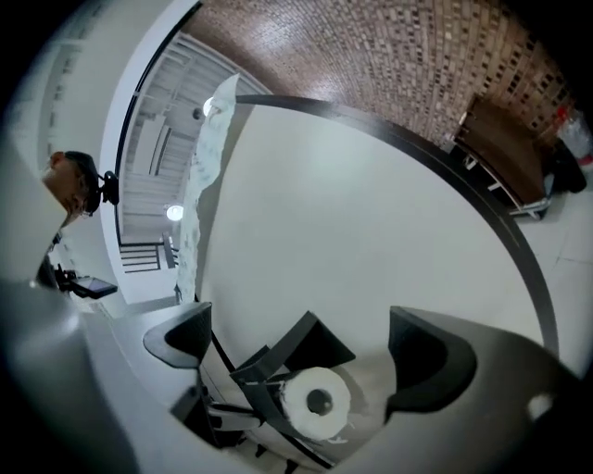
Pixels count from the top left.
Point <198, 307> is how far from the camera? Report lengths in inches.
2.9 in

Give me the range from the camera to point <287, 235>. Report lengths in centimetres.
20.3 cm

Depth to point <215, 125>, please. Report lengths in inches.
12.2 in

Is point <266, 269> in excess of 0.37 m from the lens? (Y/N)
N

